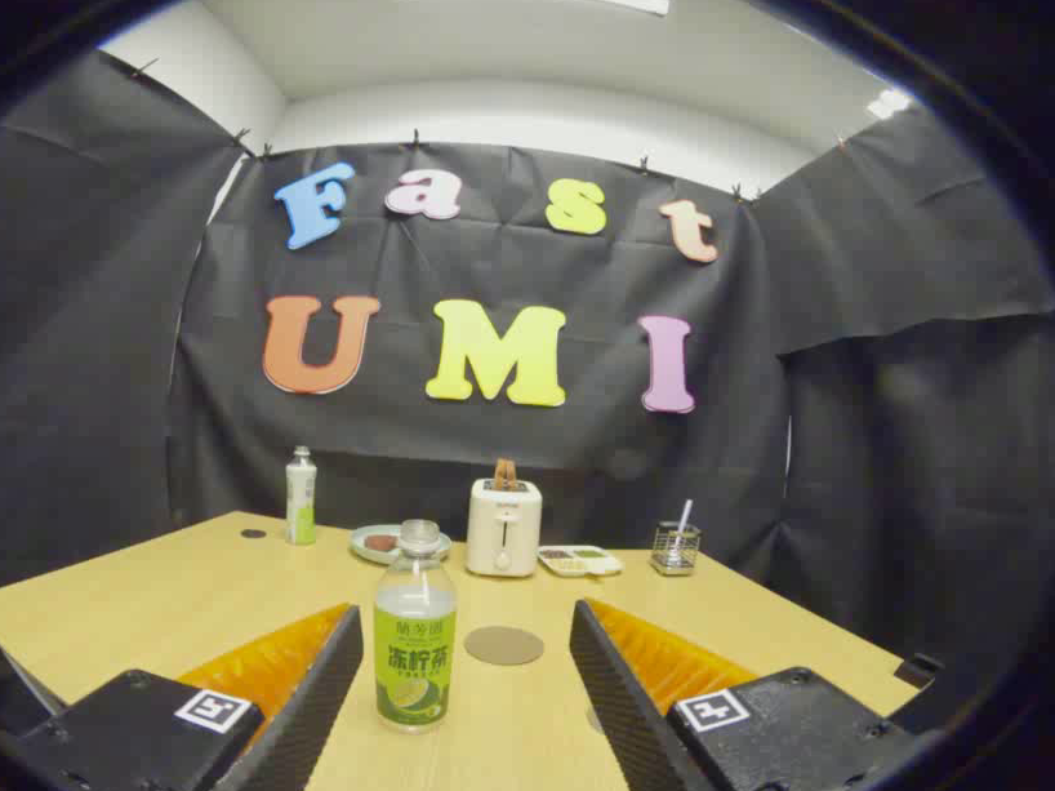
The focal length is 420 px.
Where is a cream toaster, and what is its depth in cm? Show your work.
Position in the image: (504, 528)
Endpoints: (469, 525), (539, 530)
Size in pixels = √((539 - 469)² + (530 - 525)²) = 70 px
True size ≈ 12.3 cm
Depth = focal length · true size / size in pixels = 420 · 12.3 / 70 = 73.8 cm
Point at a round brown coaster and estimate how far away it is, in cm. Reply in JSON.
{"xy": [504, 647], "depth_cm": 43.6}
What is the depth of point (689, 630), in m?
0.454
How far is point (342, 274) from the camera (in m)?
1.008
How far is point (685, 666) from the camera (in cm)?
9.1
